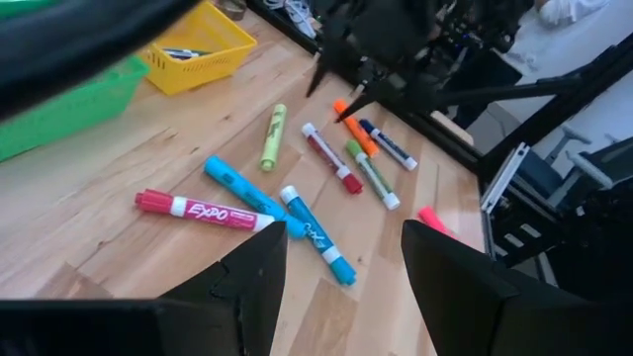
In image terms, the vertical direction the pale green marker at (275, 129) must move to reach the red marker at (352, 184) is down.
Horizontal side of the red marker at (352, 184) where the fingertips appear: left
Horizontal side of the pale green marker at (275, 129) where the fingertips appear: right
